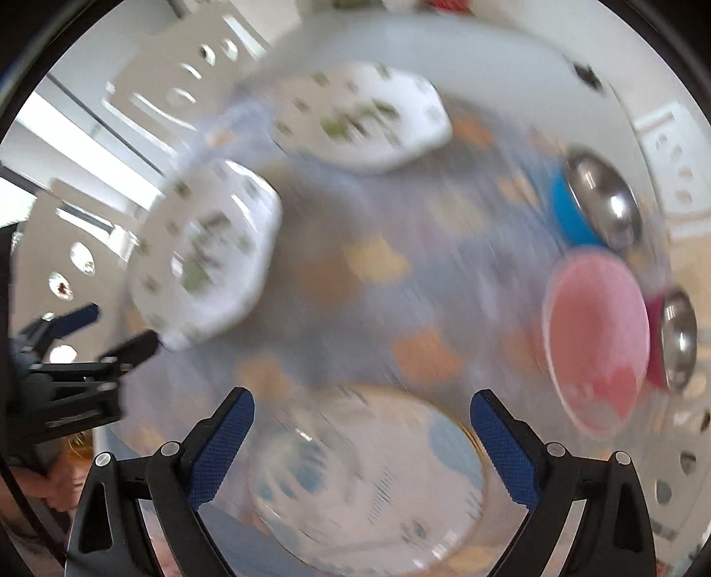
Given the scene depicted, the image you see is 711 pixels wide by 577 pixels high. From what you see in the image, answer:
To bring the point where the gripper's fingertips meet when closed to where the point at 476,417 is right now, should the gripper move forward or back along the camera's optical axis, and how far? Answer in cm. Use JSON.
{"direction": "back", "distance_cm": 3.0}

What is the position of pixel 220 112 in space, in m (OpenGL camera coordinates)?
(-0.214, 0.313, -0.298)

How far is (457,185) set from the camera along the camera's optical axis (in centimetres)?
24.3

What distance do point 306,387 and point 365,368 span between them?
54mm

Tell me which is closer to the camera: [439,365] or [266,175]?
[439,365]

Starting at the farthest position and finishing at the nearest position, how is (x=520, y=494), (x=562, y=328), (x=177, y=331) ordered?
1. (x=177, y=331)
2. (x=562, y=328)
3. (x=520, y=494)

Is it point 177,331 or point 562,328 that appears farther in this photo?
point 177,331

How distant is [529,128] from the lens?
9.81 inches

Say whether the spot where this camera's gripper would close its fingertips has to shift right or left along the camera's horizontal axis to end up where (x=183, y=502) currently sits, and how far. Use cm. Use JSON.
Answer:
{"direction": "left", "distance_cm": 4.1}

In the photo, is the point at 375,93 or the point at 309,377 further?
the point at 375,93

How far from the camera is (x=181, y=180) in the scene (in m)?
0.249

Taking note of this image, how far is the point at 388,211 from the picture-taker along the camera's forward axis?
243mm

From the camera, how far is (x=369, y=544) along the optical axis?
20.0 centimetres

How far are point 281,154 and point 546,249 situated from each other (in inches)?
12.02

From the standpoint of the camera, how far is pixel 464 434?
0.649 feet

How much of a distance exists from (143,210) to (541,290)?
1.675 feet

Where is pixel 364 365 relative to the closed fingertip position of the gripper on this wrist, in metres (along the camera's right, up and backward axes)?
(0.004, -0.006, -0.098)

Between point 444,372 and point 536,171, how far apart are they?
0.845 feet

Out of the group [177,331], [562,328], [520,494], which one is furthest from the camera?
[177,331]

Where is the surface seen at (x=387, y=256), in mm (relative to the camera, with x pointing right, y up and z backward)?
(26, 51, -237)

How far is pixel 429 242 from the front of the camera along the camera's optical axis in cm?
23.5

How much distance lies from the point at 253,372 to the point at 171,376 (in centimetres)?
11.0

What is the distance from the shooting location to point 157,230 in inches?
10.65

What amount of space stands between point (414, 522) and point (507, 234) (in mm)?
291

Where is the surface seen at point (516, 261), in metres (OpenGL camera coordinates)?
(0.150, 0.051, -0.226)

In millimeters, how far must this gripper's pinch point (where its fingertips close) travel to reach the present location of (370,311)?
111

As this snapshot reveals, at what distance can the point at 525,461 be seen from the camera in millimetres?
60
